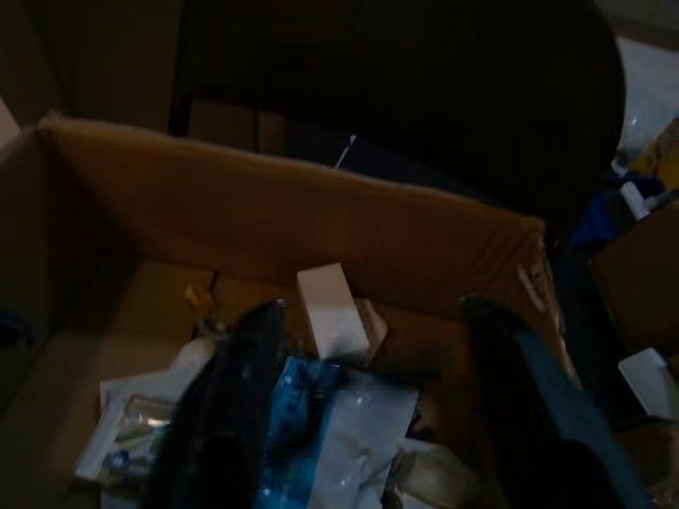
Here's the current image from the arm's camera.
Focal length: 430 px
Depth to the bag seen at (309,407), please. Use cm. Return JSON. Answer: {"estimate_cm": 32.9}
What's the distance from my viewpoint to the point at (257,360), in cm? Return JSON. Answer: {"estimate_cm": 8.1}
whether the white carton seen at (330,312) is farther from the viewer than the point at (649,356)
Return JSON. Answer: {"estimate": false}
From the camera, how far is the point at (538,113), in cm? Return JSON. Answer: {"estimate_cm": 33.9}
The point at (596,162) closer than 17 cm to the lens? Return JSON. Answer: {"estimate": false}
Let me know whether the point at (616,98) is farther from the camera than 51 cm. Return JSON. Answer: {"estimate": false}
